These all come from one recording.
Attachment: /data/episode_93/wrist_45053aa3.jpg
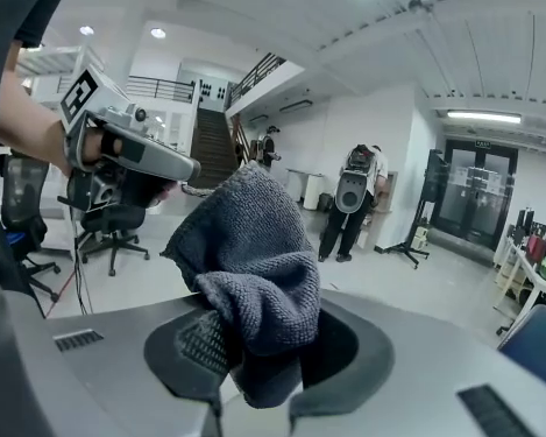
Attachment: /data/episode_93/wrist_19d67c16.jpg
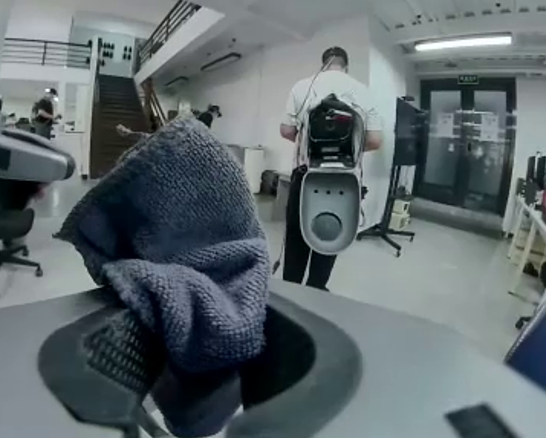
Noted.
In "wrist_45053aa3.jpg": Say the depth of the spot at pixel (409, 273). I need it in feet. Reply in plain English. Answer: The distance between the lens and the spot at pixel (409, 273) is 7.2 feet.
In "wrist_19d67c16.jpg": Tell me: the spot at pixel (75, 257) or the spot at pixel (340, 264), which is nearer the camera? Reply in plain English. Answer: From the camera's viewpoint, the closer of the spot at pixel (75, 257) and the spot at pixel (340, 264) is the spot at pixel (75, 257).
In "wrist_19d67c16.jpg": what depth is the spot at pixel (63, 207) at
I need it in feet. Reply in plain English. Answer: The estimated depth of the spot at pixel (63, 207) from the camera is 6.1 feet.
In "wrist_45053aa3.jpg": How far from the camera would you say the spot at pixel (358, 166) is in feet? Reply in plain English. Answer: Measured from the camera, the spot at pixel (358, 166) is 5.9 feet away.
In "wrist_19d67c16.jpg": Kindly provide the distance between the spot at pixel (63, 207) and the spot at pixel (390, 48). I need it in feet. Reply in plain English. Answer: The spot at pixel (63, 207) and the spot at pixel (390, 48) are 16.2 feet apart.
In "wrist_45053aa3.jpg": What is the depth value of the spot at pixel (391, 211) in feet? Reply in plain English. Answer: Along the camera's viewing axis, the spot at pixel (391, 211) is 8.4 feet out.
